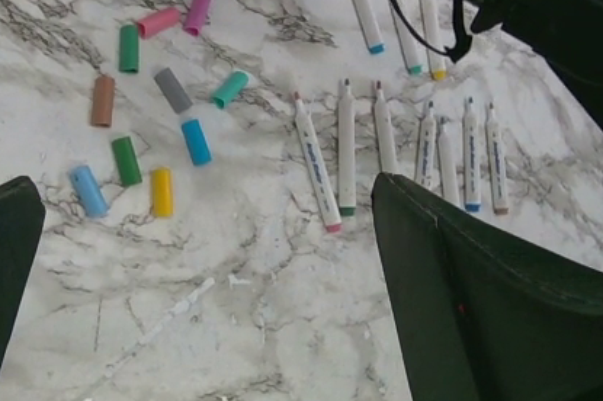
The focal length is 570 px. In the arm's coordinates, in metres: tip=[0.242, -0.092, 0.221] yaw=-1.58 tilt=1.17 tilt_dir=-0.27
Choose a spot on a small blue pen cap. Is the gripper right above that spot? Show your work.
Small blue pen cap: at (85, 182)
Going straight down, the gripper lands at: (23, 218)
Offset right in the image ≈ 0.032 m
Offset up in the image ≈ 0.022 m
Image right, in the arm's axes = (cos(yaw), sin(yaw)) = (cos(-1.58), sin(-1.58)) = (-0.009, -1.000)
Image up, in the arm's axes = (-sin(yaw), cos(yaw)) = (1.000, -0.009)
Move = offset right × image right + offset up × image up = 0.032 × (-0.009, -1.000) + 0.022 × (1.000, -0.009) = (0.022, -0.032) m
Target = tip + move = (0.242, -0.092) + (0.022, -0.032) = (0.264, -0.124) m
Length of the move = √(0.022² + (-0.032)²) = 0.039 m
Lined up (within 0.02 m)? 0.039 ≥ 0.02, so no
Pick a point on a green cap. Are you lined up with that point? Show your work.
Green cap: at (127, 160)
Going straight down, the gripper lands at: (23, 218)
Offset right in the image ≈ 0.058 m
Offset up in the image ≈ 0.038 m
Image right, in the arm's axes = (cos(yaw), sin(yaw)) = (cos(-1.58), sin(-1.58)) = (-0.009, -1.000)
Image up, in the arm's axes = (-sin(yaw), cos(yaw)) = (1.000, -0.009)
Move = offset right × image right + offset up × image up = 0.058 × (-0.009, -1.000) + 0.038 × (1.000, -0.009) = (0.037, -0.058) m
Target = tip + move = (0.242, -0.092) + (0.037, -0.058) = (0.279, -0.150) m
Length of the move = √(0.037² + (-0.058)²) = 0.069 m
Lined up (within 0.02 m)? 0.069 ≥ 0.02, so no
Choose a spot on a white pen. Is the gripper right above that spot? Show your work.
White pen: at (304, 122)
Going straight down, the gripper lands at: (23, 218)
Offset right in the image ≈ 0.200 m
Offset up in the image ≈ 0.077 m
Image right, in the arm's axes = (cos(yaw), sin(yaw)) = (cos(-1.58), sin(-1.58)) = (-0.009, -1.000)
Image up, in the arm's axes = (-sin(yaw), cos(yaw)) = (1.000, -0.009)
Move = offset right × image right + offset up × image up = 0.200 × (-0.009, -1.000) + 0.077 × (1.000, -0.009) = (0.075, -0.201) m
Target = tip + move = (0.242, -0.092) + (0.075, -0.201) = (0.317, -0.293) m
Length of the move = √(0.075² + (-0.201)²) = 0.215 m
Lined up (within 0.02 m)? 0.215 ≥ 0.02, so no
